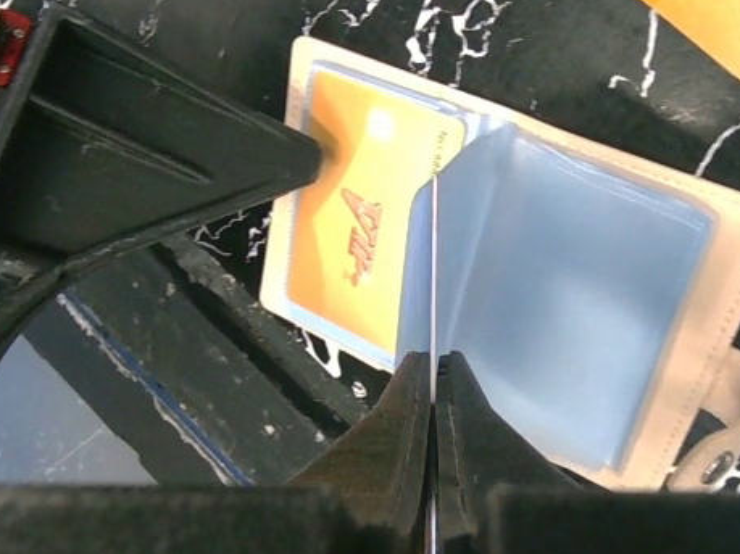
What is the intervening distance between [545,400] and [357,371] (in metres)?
0.084

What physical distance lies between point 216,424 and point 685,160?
0.248 meters

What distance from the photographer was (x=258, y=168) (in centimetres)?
20.6

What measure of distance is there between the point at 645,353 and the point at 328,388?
0.140m

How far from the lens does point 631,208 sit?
0.584ft

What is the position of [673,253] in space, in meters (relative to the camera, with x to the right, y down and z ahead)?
(0.080, -0.006, 0.177)

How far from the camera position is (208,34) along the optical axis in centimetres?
25.7

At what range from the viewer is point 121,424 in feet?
1.265

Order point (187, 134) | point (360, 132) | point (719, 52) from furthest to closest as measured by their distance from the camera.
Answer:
1. point (360, 132)
2. point (187, 134)
3. point (719, 52)

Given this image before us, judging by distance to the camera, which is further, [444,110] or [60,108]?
[444,110]

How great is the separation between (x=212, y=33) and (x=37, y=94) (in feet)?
0.306

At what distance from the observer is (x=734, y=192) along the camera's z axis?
0.166m

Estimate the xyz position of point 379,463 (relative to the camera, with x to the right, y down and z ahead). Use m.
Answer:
(0.001, 0.022, 0.085)

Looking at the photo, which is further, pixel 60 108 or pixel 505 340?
pixel 505 340

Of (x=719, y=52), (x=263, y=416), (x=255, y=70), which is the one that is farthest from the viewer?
(x=263, y=416)

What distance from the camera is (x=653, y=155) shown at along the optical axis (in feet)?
0.583

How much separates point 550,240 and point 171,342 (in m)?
0.211

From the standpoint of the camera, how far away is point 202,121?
0.199m

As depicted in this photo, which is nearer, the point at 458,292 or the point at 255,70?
the point at 458,292

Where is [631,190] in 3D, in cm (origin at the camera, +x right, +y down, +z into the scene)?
(6.8, -2.3, 17.6)

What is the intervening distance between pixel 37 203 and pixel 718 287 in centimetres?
17.5

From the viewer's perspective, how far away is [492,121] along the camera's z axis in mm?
196

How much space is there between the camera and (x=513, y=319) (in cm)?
20.6
